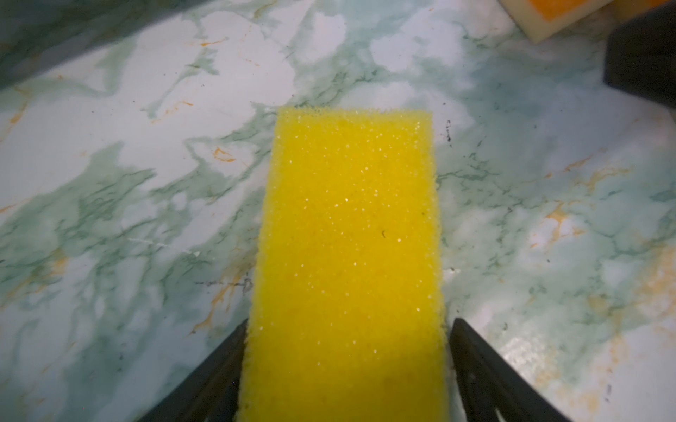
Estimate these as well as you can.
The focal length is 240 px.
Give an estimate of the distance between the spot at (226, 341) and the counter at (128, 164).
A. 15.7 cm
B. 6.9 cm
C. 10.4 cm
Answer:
C
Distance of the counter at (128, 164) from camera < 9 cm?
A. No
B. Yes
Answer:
A
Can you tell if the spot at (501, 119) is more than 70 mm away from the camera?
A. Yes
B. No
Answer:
A
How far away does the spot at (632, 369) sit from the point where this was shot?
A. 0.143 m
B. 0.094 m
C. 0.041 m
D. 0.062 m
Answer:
B
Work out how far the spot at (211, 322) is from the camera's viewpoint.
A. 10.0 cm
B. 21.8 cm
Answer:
A
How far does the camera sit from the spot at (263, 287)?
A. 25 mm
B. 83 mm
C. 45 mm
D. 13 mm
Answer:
B
